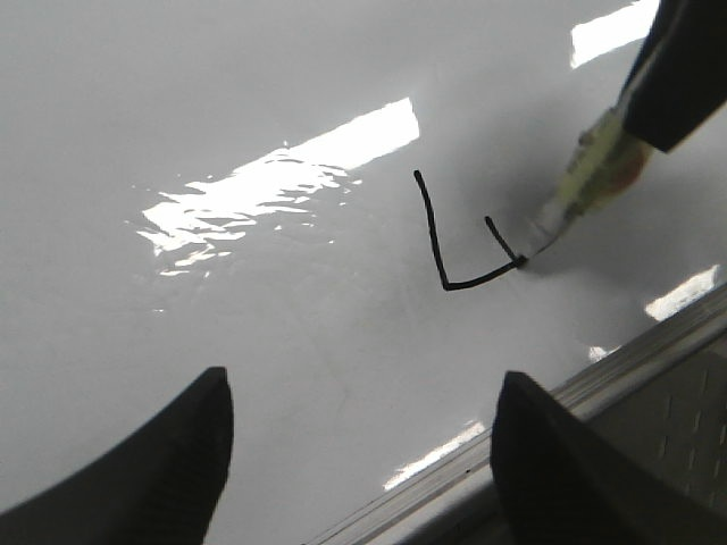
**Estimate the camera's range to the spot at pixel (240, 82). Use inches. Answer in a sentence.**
From the lens, the spot at pixel (240, 82) is about 10.4 in away.

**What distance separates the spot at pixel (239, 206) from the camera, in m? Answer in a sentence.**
The spot at pixel (239, 206) lies at roughly 0.245 m from the camera.

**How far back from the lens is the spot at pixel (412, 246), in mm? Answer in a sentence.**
From the viewpoint of this photo, the spot at pixel (412, 246) is 257 mm away.

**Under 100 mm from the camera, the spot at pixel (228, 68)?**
Nope.

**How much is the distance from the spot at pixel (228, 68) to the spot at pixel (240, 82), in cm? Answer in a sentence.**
The spot at pixel (228, 68) and the spot at pixel (240, 82) sit about 0.9 cm from each other.

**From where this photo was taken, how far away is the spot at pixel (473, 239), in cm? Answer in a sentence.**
The distance from the camera to the spot at pixel (473, 239) is 26.4 cm.

